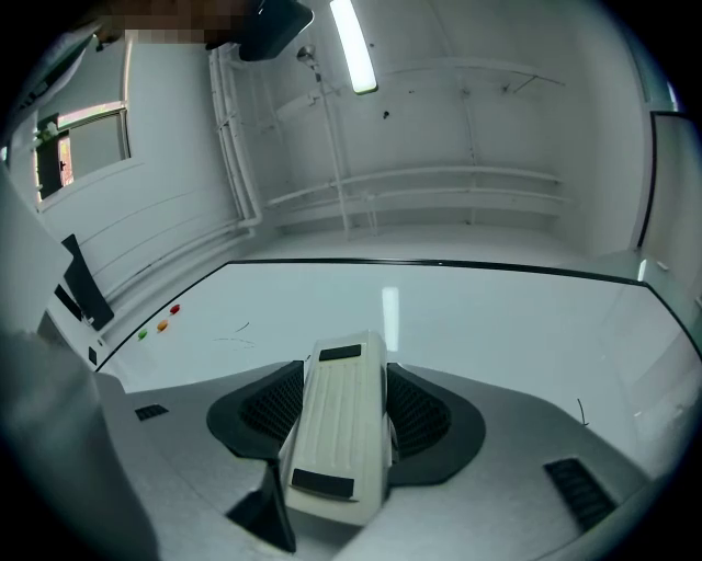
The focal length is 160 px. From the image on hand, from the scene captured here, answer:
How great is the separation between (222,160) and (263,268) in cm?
234.2

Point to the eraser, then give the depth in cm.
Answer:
(338, 433), 6.6 cm

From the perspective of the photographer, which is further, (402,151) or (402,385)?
(402,151)

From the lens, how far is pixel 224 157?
146.7cm

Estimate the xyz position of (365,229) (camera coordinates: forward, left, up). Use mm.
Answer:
(2020, -224, 630)

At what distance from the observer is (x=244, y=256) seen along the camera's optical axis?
6.781 feet

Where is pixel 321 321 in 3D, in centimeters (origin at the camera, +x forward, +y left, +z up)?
(19.3, 3.1, -5.0)

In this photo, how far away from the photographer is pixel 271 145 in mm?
1945

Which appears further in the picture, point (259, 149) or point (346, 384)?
point (259, 149)

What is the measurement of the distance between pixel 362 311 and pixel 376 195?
1530mm

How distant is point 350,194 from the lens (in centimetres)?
199.6

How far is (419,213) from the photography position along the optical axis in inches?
71.49

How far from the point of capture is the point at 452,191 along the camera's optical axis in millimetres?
1430

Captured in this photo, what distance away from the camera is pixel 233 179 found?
1.60m

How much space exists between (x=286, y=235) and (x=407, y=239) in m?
1.98

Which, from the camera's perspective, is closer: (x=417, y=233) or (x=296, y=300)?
(x=296, y=300)

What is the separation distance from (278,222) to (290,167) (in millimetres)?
887

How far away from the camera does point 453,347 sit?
0.13 metres
